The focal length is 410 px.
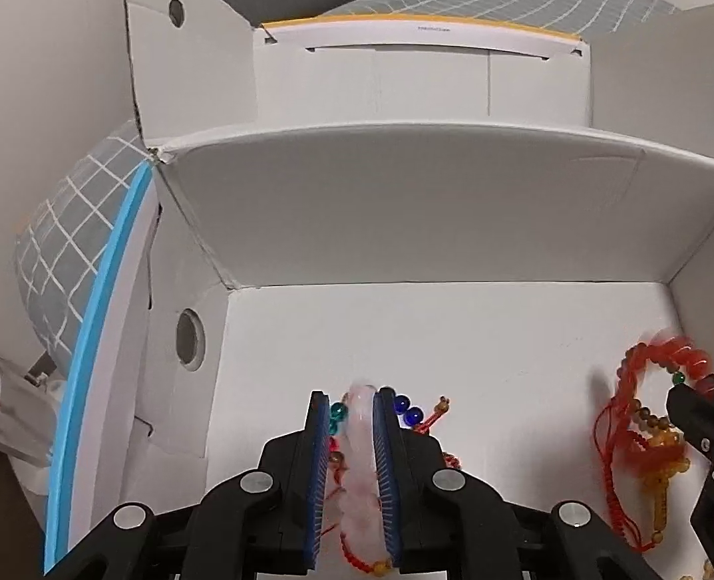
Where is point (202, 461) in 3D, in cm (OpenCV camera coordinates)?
(-8.5, 9.4, 20.1)

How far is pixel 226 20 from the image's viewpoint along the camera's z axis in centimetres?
26.0

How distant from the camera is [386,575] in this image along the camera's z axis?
0.555 feet

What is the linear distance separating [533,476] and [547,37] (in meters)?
0.392

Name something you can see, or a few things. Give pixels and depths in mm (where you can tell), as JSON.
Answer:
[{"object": "pale pink bead bracelet", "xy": [360, 471]}, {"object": "open white box", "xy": [416, 218], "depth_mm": 207}]

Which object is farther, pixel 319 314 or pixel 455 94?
pixel 455 94

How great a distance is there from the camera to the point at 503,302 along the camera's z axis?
0.247 metres

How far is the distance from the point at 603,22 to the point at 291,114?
707 millimetres

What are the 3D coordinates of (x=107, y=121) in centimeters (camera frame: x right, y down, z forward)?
(-51.6, -35.9, 68.8)

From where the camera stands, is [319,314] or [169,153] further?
[319,314]

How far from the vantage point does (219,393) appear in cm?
22.7

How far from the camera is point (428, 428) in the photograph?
8.24 inches

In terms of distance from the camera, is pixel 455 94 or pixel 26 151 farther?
pixel 26 151

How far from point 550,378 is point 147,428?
0.706 feet

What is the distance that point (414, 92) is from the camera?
1.160ft

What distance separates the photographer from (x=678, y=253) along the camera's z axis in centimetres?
21.7

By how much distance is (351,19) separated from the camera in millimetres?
329

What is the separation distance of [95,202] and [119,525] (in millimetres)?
358
